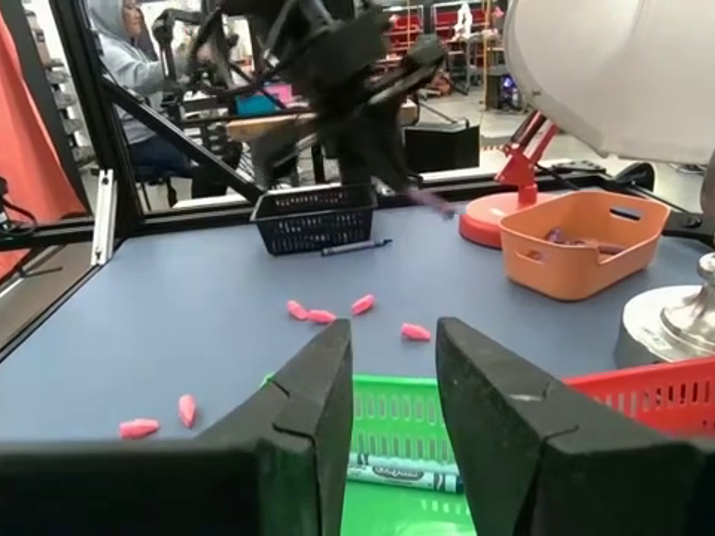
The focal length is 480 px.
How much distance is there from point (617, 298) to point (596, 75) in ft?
0.665

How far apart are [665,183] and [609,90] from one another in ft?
1.573

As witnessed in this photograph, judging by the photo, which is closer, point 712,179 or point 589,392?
point 589,392

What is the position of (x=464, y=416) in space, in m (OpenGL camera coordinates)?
(0.019, -0.026, -0.087)

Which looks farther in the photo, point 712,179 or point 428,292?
point 428,292

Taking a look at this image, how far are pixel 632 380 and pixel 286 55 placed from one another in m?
0.323

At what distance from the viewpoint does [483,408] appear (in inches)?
3.03

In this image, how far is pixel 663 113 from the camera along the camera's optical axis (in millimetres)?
337

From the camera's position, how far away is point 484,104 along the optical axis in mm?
4429

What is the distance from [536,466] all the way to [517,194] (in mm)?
635

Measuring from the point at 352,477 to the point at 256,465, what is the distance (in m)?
0.269

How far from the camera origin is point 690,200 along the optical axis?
2.177 ft

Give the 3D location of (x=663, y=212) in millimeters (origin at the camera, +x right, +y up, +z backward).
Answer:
(292, 53, -466)

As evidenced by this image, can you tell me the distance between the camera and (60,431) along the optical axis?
0.345 m

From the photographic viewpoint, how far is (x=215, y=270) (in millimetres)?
593

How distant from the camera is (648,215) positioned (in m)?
0.488

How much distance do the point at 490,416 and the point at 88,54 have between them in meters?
0.770

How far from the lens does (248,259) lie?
24.15 inches

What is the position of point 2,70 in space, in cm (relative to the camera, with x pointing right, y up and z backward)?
(-233.9, 129.9, -309.5)

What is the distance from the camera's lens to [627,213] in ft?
1.671

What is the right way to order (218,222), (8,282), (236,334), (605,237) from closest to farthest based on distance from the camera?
(236,334) < (605,237) < (218,222) < (8,282)

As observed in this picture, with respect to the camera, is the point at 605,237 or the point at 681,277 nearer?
the point at 681,277

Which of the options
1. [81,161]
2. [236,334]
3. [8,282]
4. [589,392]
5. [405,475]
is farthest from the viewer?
[81,161]
